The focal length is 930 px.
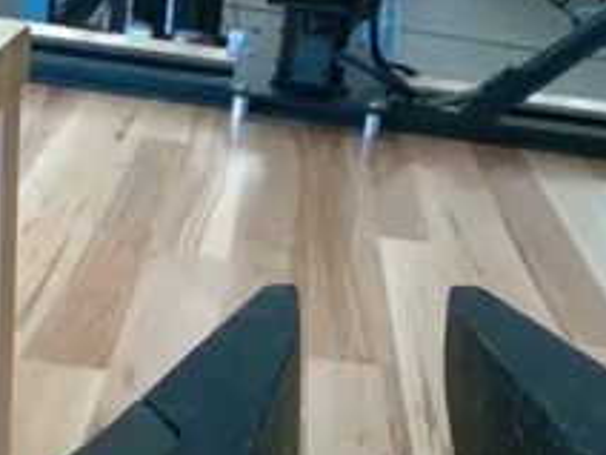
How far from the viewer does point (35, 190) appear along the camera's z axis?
566 mm

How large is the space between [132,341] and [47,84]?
382mm

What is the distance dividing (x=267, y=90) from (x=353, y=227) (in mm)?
210

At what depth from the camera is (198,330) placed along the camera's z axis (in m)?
0.451

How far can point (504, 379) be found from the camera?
8.5cm

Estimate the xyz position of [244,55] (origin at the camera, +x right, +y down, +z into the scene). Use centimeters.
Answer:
(-5.1, -15.1, 80.3)

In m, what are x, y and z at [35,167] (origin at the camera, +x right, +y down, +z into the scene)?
(-0.173, -0.039, 0.597)

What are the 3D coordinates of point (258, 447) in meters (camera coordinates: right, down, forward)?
(-0.003, 0.016, 0.069)

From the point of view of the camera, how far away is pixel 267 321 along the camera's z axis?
0.309 ft

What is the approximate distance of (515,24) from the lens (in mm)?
4696

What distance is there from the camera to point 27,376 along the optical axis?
1.310ft

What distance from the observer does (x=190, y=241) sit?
53.5 cm

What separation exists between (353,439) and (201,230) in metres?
0.197

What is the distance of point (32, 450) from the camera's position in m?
0.359

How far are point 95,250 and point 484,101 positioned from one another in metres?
0.384

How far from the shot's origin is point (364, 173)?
66.9 centimetres
